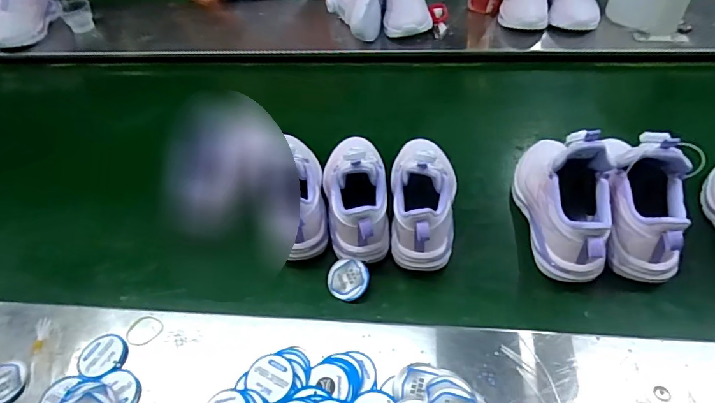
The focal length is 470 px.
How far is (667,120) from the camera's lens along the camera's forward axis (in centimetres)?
78.2

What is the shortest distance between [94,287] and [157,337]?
156 mm

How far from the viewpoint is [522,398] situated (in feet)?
1.42

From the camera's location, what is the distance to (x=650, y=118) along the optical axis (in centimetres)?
79.3

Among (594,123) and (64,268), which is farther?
(594,123)

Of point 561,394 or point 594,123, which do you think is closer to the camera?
point 561,394

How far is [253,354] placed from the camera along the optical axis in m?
0.47

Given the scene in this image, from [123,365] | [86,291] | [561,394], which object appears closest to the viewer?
[561,394]

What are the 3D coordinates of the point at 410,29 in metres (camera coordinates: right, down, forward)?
(0.095, -0.307, 0.836)

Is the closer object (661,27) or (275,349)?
(275,349)

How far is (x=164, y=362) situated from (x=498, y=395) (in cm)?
33.0

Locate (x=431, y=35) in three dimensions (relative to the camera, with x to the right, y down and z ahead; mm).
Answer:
(140, -314, 888)

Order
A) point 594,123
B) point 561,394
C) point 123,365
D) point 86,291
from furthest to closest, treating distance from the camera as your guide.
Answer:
point 594,123 > point 86,291 > point 123,365 > point 561,394

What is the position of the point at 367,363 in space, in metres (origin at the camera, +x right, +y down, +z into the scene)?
(0.010, 0.160, 0.464)

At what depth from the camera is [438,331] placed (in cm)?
48.6

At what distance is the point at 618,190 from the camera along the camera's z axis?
1.747 ft

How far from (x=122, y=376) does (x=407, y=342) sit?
0.28 meters

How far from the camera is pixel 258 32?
1123 mm

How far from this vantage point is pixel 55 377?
474 millimetres

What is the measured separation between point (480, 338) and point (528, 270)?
0.13m

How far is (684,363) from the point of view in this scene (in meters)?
0.45

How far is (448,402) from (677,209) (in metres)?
0.34

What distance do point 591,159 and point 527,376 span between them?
9.89 inches
